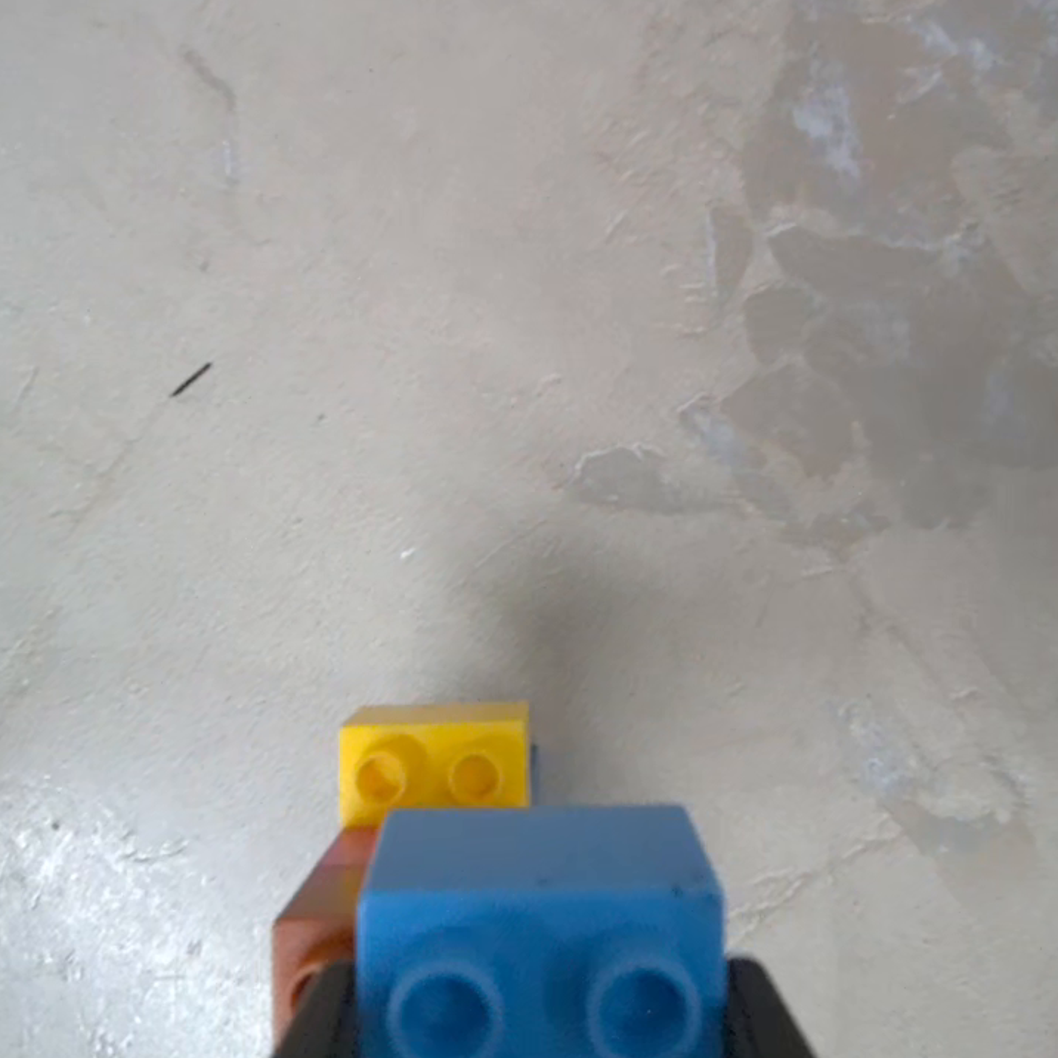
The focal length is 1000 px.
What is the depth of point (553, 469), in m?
0.233
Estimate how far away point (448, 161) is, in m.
0.237
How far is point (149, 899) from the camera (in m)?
0.230
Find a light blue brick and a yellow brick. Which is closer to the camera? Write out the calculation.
Light blue brick: at (540, 921), depth: about 8.3 cm
Yellow brick: at (441, 754), depth: about 16.8 cm
Comparison: 8.3 < 16.8
Closer: light blue brick
